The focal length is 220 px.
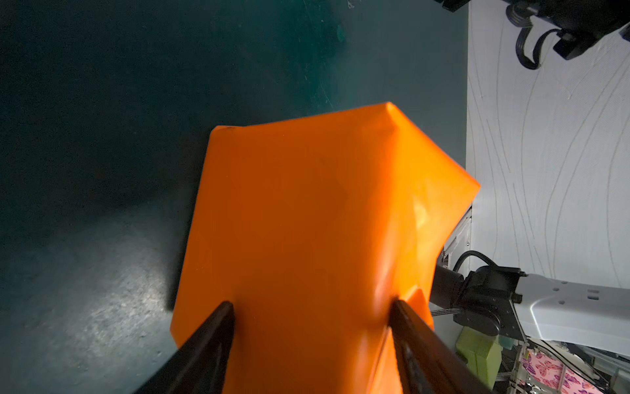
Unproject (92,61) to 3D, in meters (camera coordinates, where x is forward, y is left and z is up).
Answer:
(0.115, 0.116, 0.064)

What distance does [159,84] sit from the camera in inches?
5.29

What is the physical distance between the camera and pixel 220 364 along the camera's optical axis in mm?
83

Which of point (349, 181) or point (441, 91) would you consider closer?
point (349, 181)

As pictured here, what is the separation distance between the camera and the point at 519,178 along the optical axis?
49.7 cm

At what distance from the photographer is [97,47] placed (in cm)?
11.6

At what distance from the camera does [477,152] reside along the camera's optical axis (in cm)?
53.5

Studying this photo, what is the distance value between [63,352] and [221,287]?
0.103 metres

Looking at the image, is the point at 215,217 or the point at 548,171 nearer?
the point at 215,217

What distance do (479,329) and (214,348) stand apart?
0.419 meters

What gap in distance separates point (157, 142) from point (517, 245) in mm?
745

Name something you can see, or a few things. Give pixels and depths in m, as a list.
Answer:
- wrapping paper (306, 221): 0.084 m

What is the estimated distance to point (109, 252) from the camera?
0.129m

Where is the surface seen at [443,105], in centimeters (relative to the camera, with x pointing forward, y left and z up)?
(40.1, -23.8, 14.8)

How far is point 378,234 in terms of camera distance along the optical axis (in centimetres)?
7.3

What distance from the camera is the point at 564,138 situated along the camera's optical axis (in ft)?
1.405

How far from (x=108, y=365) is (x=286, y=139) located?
0.561 ft

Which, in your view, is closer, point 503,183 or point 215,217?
point 215,217
